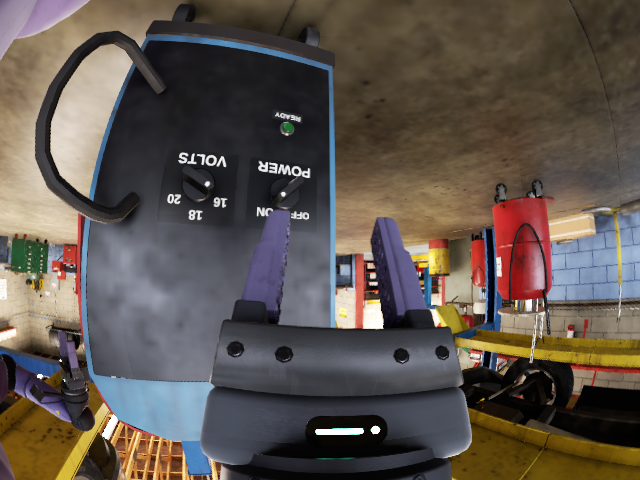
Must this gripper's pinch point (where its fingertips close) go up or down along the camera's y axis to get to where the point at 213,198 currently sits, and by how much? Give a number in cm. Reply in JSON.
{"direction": "up", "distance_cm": 4.3}

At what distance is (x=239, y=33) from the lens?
331mm

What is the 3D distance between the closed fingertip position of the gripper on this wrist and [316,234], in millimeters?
218

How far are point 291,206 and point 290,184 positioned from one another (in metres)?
0.03

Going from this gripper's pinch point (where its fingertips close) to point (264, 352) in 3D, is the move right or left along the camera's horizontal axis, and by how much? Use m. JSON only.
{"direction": "left", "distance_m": 0.020}

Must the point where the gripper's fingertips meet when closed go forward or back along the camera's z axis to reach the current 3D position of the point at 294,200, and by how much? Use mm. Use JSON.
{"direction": "forward", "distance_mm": 199}

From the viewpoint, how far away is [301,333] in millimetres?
67

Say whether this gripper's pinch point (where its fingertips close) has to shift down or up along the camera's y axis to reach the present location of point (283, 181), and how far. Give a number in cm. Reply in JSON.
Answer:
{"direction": "up", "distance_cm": 6.8}

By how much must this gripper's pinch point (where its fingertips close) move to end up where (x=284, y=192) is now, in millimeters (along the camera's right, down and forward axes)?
(-48, -49, 169)

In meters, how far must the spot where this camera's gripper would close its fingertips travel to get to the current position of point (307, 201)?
0.22

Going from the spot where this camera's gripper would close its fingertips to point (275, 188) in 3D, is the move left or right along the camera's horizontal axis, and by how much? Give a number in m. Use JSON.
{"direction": "left", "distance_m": 0.062}

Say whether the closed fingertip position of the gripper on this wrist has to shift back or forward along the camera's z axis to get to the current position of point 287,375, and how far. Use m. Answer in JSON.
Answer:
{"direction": "back", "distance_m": 0.072}

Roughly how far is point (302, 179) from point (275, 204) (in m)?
0.04

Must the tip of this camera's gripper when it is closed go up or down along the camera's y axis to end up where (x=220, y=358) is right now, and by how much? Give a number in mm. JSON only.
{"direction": "down", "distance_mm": 38}

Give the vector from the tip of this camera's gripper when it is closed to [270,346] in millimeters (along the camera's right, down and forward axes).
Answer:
(-19, 35, -67)

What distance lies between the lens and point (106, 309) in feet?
0.73

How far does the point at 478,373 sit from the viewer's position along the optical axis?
2033 mm

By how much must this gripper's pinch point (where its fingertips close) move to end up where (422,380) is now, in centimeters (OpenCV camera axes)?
(2.1, 4.4, -7.2)

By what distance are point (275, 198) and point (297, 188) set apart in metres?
0.04

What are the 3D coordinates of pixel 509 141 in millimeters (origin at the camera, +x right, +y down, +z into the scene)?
(828, -430, 868)
